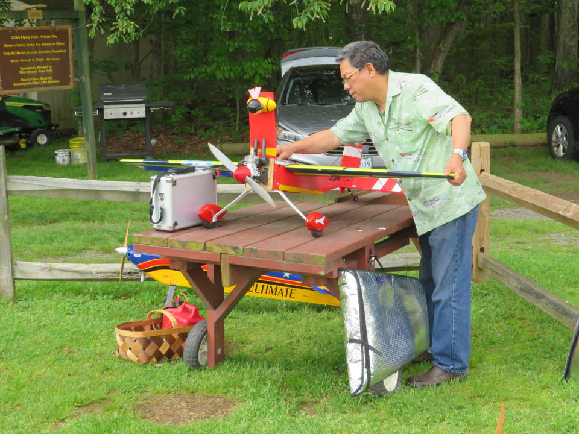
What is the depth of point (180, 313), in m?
4.555
